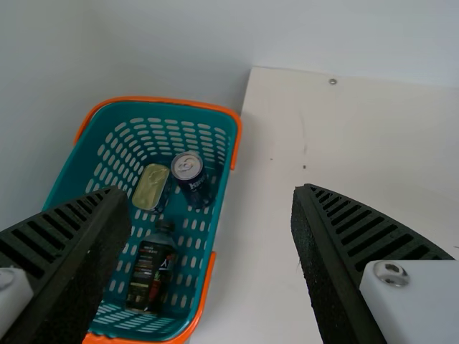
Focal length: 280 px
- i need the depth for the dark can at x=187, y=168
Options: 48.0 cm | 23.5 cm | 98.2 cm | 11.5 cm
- 48.0 cm
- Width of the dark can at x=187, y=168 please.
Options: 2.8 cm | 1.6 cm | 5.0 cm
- 5.0 cm
